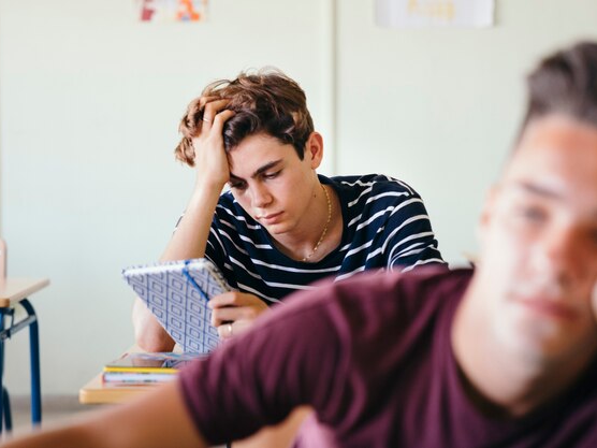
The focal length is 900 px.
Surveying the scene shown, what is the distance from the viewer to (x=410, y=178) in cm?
400

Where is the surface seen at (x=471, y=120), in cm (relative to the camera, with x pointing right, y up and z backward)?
(77, 46, -399)

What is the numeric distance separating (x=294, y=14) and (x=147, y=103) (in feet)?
2.49

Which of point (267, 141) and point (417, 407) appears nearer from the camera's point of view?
point (417, 407)

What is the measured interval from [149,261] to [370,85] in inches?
49.5

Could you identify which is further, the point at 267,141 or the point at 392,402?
the point at 267,141

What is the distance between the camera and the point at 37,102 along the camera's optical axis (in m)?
3.99

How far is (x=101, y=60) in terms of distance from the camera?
397cm

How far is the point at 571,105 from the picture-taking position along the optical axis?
31.7 inches

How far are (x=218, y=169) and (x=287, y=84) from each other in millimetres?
270

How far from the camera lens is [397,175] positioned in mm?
4006

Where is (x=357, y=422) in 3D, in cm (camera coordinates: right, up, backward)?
(5, -18, -83)

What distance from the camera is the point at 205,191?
6.80ft

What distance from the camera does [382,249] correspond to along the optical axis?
201 centimetres

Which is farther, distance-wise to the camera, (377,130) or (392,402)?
(377,130)

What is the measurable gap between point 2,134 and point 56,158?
26 cm

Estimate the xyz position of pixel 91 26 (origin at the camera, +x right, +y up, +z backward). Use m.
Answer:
(-0.91, 0.87, -3.96)

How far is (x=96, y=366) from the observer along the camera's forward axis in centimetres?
407

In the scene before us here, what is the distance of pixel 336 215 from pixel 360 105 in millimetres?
1924

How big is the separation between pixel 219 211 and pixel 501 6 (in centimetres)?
226

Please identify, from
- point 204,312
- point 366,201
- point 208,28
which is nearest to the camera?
point 204,312

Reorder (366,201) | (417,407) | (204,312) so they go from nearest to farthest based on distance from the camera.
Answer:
(417,407) < (204,312) < (366,201)

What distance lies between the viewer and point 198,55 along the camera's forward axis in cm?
396
